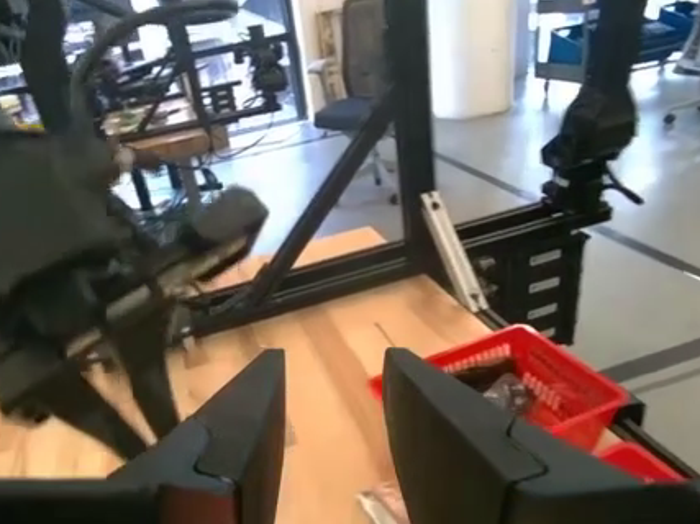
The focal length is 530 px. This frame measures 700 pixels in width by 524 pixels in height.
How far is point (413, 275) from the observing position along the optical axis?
69.8cm

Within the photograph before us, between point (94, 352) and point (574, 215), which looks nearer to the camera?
point (94, 352)

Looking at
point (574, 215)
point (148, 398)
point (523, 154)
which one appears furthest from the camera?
point (523, 154)

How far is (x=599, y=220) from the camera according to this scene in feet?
2.52

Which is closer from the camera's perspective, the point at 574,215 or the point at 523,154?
the point at 574,215

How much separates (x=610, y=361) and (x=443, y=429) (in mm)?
1891

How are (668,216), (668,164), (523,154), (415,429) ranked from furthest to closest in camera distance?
(523,154), (668,164), (668,216), (415,429)

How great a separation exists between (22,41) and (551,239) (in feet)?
2.21

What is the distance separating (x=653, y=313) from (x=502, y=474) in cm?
217.3

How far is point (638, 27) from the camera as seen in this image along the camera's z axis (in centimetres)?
65.1

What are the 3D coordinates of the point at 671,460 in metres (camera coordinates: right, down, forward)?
(0.230, 0.144, 0.401)

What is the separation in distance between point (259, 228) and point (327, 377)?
1.061 ft

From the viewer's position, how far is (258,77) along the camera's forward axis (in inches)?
78.61

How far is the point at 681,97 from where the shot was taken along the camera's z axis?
4259mm

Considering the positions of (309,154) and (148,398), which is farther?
(309,154)

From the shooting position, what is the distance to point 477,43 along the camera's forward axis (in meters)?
4.13

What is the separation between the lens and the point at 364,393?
1.648 feet

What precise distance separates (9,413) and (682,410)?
5.724 feet

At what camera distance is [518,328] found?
47.5 centimetres

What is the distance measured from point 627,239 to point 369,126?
223.5 cm

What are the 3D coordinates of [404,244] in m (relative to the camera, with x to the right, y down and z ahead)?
(0.068, -0.022, 0.711)

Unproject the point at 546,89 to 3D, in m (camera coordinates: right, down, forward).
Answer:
(1.515, -1.346, 4.357)

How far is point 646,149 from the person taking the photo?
352.3 cm
